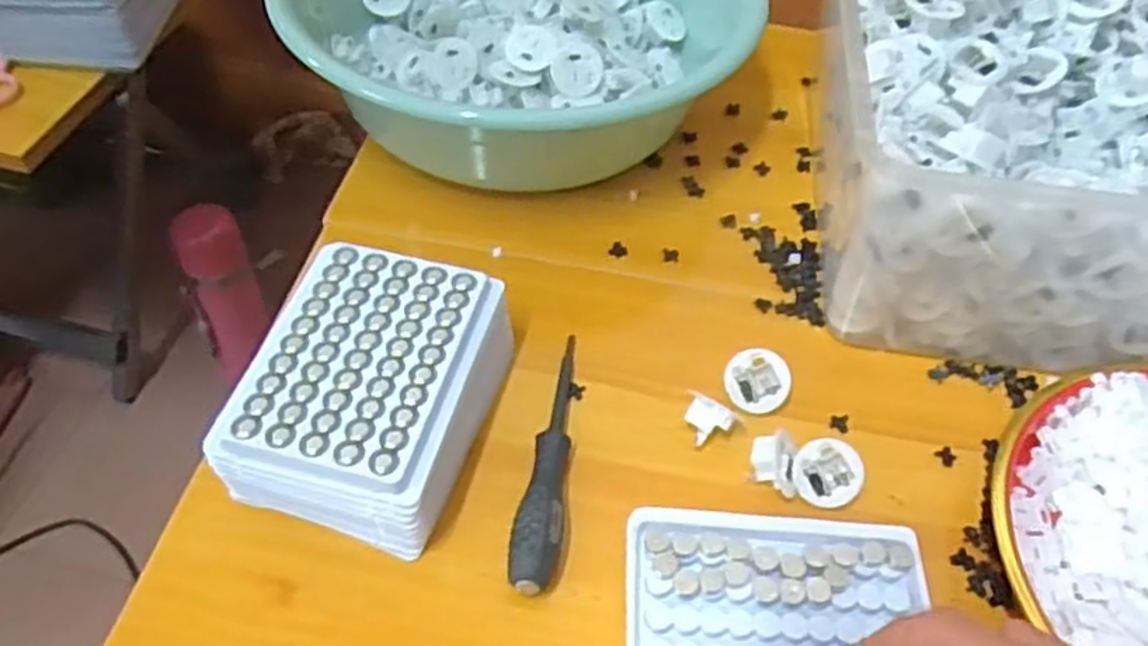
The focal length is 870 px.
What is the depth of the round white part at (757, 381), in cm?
45.4
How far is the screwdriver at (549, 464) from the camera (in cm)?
42.0
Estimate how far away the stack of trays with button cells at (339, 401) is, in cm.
41.3
